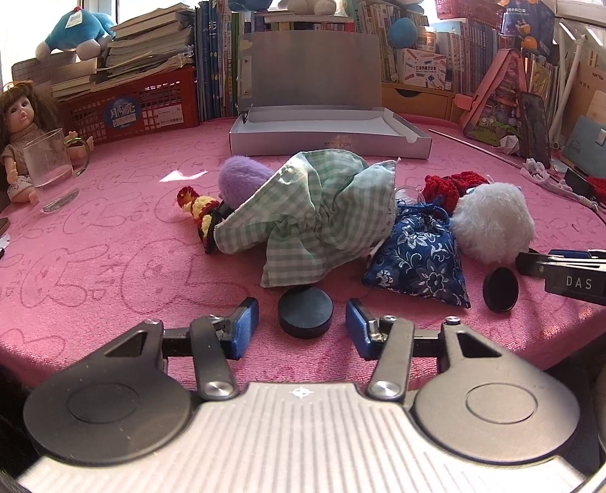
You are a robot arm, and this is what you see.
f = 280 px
Could you estimate how far pixel (84, 325) is from the camera in meters? -> 0.150 metres.
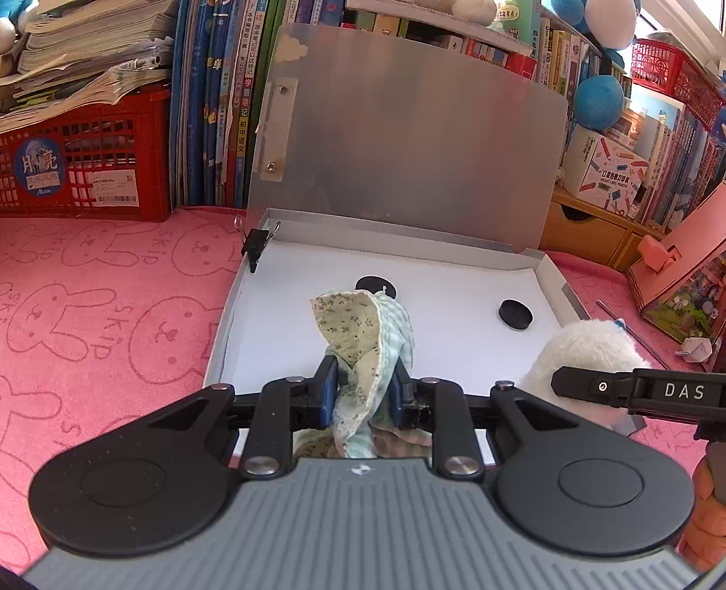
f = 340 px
Could you estimate how far pixel (136, 203) is from the camera in meters? -> 0.295 metres.
